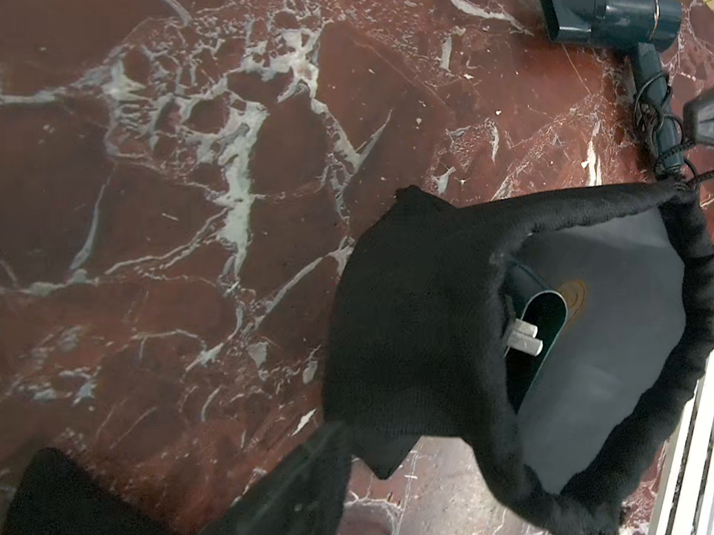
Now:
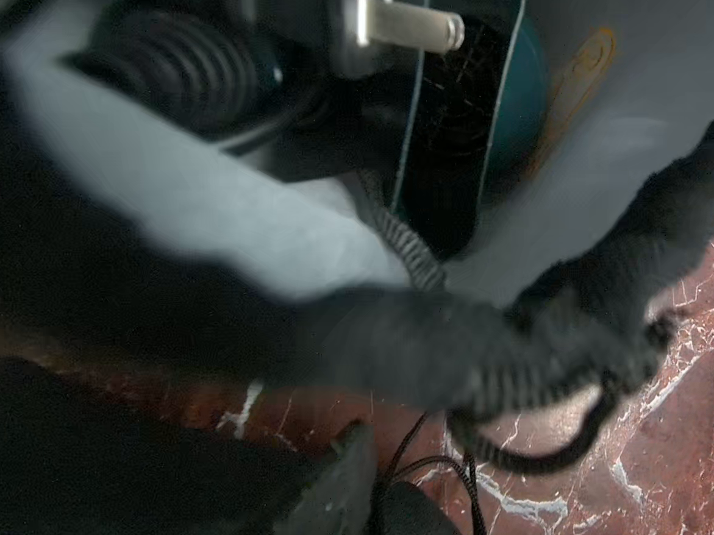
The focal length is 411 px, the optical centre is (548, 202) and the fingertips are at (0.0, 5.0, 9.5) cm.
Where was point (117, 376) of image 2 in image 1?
[123, 479]
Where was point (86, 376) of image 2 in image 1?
[97, 474]
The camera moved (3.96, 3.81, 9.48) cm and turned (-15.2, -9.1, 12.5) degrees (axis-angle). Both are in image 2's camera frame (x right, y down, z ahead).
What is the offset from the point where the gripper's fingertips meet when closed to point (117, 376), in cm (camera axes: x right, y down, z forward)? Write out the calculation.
Match in image 1: (123, 479)
Lens distortion: small
Without the rotation = (123, 479) rotated by (15.2, 9.1, -12.5) degrees = (324, 377)
Shift in x = 324 - 117 = 207 px
Pixels from centre = 324 - 548 = -224 px
Depth = (focal length * move right - pixels from centre * move ahead) / shift = (411 * 3.96 - (-224) * 9.48) / 207 = (1627.56 - (-2123.52)) / 207 = 3751.08 / 207 = 18.1 cm
Right of the camera ≈ -19.0 cm
Down from the camera ≈ 7.2 cm
From the fingertips = (right, down, depth) - fingertips = (-19.0, 7.2, 18.1) - (0.0, 5.0, 9.5) = (-19.0, 2.2, 8.6) cm
Is that point where the fingertips would close? no
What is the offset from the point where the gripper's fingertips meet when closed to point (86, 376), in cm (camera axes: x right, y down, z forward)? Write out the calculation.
Match in image 1: (97, 474)
Lens distortion: small
Without the rotation = (97, 474) rotated by (15.2, 9.1, -12.5) degrees = (305, 376)
Shift in x = 305 - 86 = 219 px
Pixels from centre = 305 - 548 = -243 px
Depth = (focal length * move right - pixels from centre * move ahead) / shift = (411 * 3.96 - (-243) * 9.48) / 219 = (1627.56 - (-2303.64)) / 219 = 3931.2 / 219 = 18.0 cm
Right of the camera ≈ -20.3 cm
Down from the camera ≈ 7.1 cm
From the fingertips = (right, down, depth) - fingertips = (-20.3, 7.1, 18.0) - (0.0, 5.0, 9.5) = (-20.3, 2.1, 8.5) cm
Is that point where the fingertips would close? no
